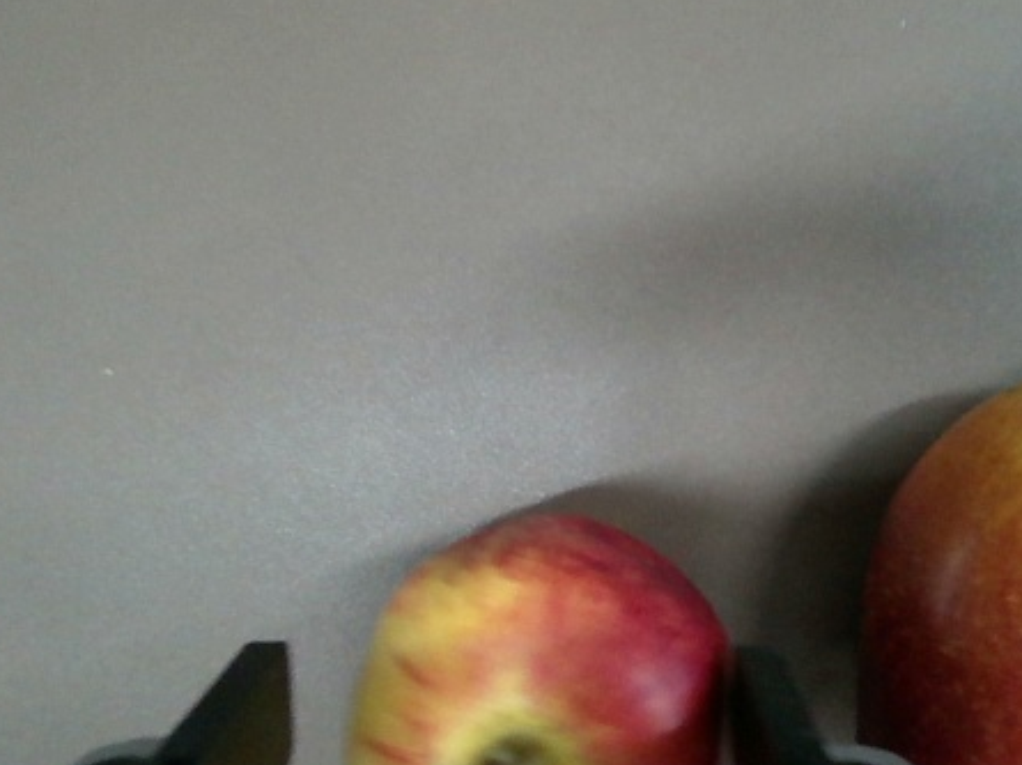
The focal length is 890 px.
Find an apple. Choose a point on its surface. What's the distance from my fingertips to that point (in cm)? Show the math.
Where the fingertips would meet: at (509, 704), depth: about 16.4 cm
Apple: at (536, 747), depth: about 14.1 cm
Forward = object depth - fingertip depth = 14.1 - 16.4 = -2.3 cm
Right of the fingertips: about 0.6 cm
Down from the fingertips: about -0.2 cm
Straight-line distance = sqrt(forward^2 + right^2 + down^2) = sqrt((-2.3)^2 + 0.6^2 + (-0.2)^2) = 2.4 cm
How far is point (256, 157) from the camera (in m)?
0.211
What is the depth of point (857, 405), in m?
0.191
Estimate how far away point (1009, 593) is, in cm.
14.2
